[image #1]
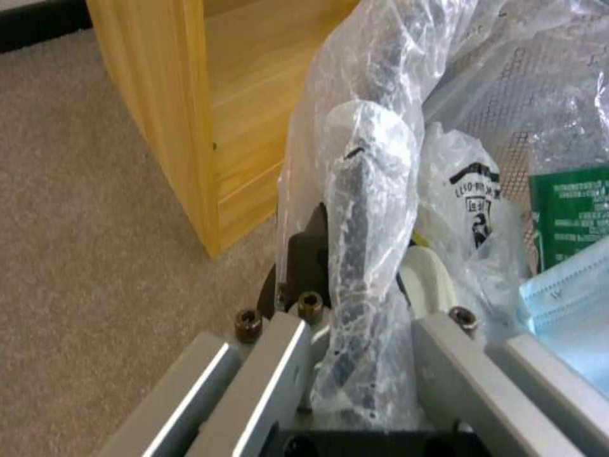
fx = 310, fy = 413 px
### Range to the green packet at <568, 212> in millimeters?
Roughly 149 millimetres.

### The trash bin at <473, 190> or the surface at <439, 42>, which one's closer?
The surface at <439, 42>.

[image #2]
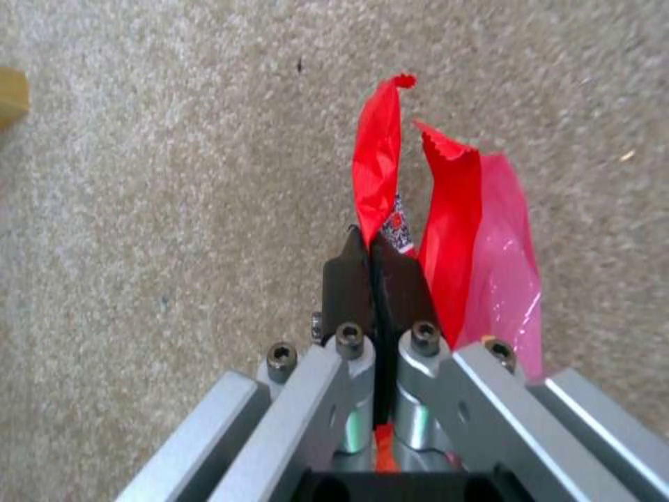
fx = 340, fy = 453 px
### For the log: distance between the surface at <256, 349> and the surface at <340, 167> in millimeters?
Roughly 80 millimetres.

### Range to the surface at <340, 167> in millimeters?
Roughly 155 millimetres.

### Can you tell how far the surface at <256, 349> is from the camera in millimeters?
Roughly 171 millimetres.

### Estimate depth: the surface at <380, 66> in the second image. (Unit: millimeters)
Roughly 152 millimetres.

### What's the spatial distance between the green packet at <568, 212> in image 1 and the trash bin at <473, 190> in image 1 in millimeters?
Roughly 43 millimetres.

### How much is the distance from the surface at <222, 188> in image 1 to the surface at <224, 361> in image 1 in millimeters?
Roughly 338 millimetres.

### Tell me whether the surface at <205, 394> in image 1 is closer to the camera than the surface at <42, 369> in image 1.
Yes.

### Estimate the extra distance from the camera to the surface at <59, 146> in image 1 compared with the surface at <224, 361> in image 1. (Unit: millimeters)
Roughly 430 millimetres.

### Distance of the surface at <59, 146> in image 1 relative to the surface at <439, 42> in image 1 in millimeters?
Roughly 605 millimetres.

